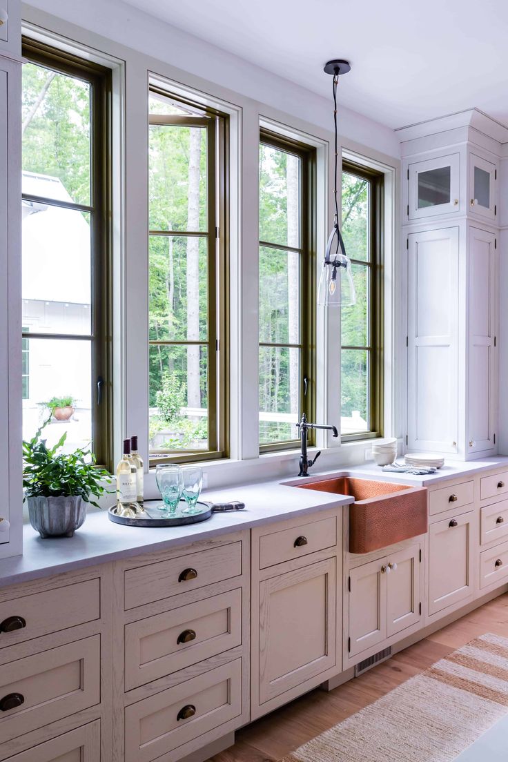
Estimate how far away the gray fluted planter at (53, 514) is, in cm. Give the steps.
Endpoints: (28, 516), (86, 516)
Real size ≈ 17.8 cm
Size in pixels = 86 − 28 = 58 px
Focal length ≈ 620 px
Depth = focal length × real size ÷ size in pixels = 620 × 17.8 ÷ 58 = 190.3 cm
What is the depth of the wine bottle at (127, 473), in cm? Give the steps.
Endpoints: (126, 438), (126, 515)
Real size ≈ 27.2 cm
Size in pixels = 515 − 438 = 77 px
Depth = focal length × real size ÷ size in pixels = 620 × 27.2 ÷ 77 = 219.0 cm
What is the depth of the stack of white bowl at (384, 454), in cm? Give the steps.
Endpoints: (384, 438), (384, 466)
Real size ≈ 15.5 cm
Size in pixels = 466 − 438 = 28 px
Depth = focal length × real size ÷ size in pixels = 620 × 15.5 ÷ 28 = 343.2 cm
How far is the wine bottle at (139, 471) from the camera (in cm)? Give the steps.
Endpoints: (133, 435), (142, 506)
Real size ≈ 25.6 cm
Size in pixels = √((142 − 133)² + (506 − 435)²) = 72 px
Depth = focal length × real size ÷ size in pixels = 620 × 25.6 ÷ 72 = 220.4 cm
